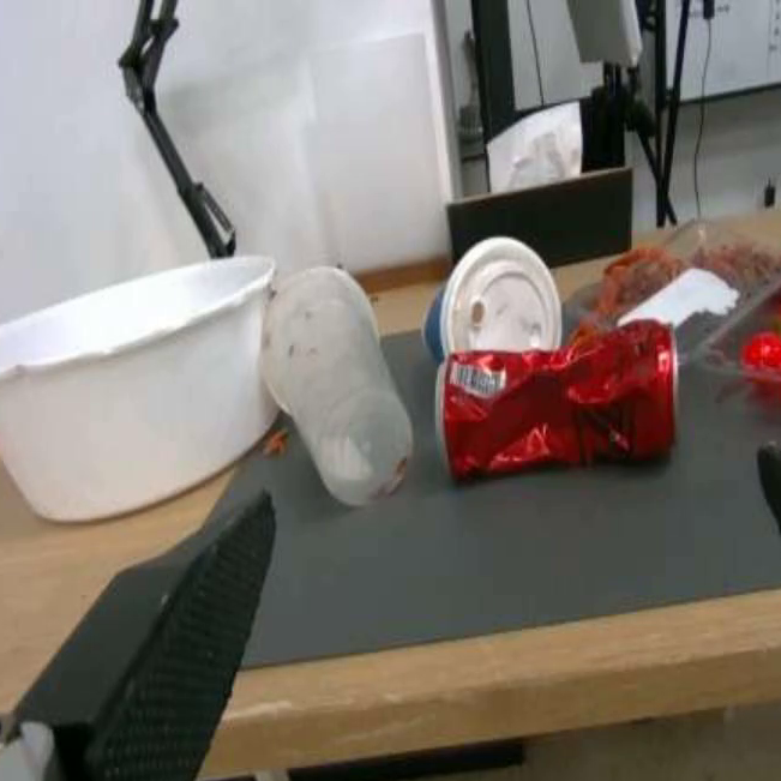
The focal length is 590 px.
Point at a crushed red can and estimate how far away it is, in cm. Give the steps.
Position in the image: (594, 400)
Edge pixels: (437, 412), (676, 387)
Size in the image = √((676 - 437)² + (412 - 387)²) = 240 px
True size ≈ 12.9 cm
Depth = focal length × true size / size in the image = 590 × 12.9 / 240 = 31.7 cm
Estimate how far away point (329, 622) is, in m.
0.278
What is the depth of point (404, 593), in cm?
28.4
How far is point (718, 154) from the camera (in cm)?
270.5
